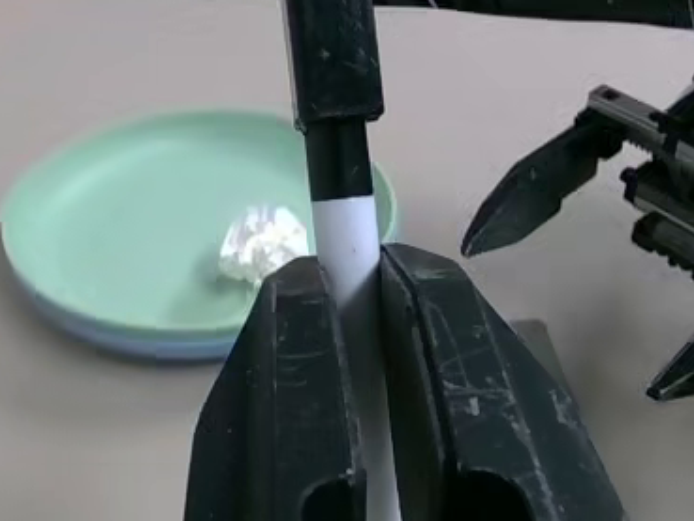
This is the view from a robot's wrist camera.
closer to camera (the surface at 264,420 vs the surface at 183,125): The surface at 264,420.
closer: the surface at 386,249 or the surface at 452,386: The surface at 452,386.
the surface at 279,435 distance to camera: 6 centimeters.
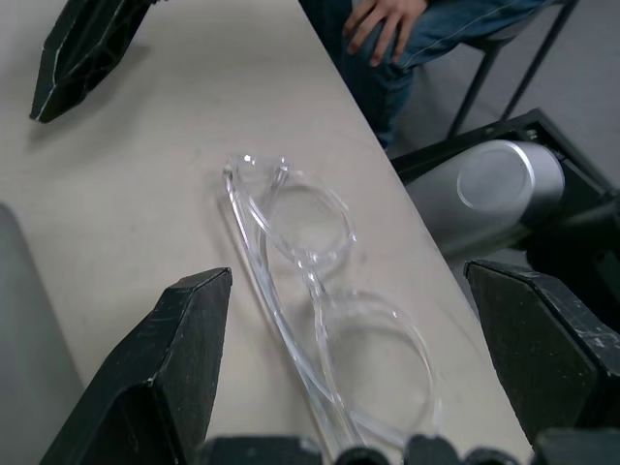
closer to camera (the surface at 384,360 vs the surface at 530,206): The surface at 384,360.
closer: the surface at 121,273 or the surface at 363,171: The surface at 121,273.
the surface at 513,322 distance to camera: 8 centimeters.
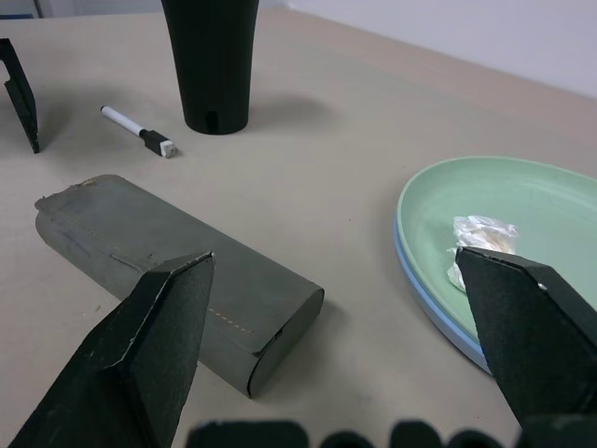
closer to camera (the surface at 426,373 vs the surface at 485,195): The surface at 426,373.
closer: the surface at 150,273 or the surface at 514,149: The surface at 150,273.
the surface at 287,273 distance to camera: 15 centimeters.
